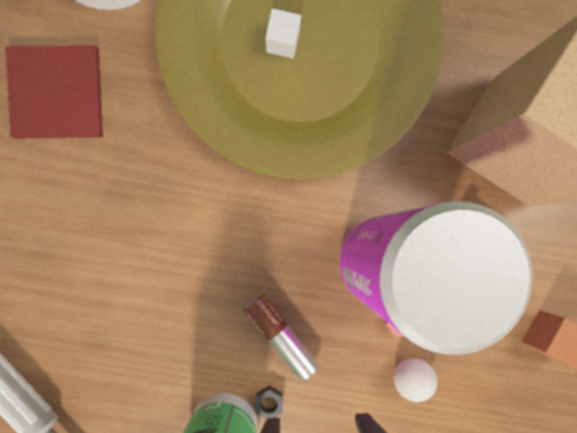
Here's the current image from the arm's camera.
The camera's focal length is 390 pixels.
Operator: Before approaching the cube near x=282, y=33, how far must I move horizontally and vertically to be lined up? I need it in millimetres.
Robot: 11 to the left, 196 up
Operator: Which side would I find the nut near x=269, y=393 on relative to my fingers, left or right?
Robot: left
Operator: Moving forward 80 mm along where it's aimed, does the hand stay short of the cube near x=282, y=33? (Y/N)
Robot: Y
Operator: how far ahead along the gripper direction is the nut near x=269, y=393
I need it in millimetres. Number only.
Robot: 145
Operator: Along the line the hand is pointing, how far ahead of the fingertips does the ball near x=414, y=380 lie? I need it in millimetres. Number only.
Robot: 127
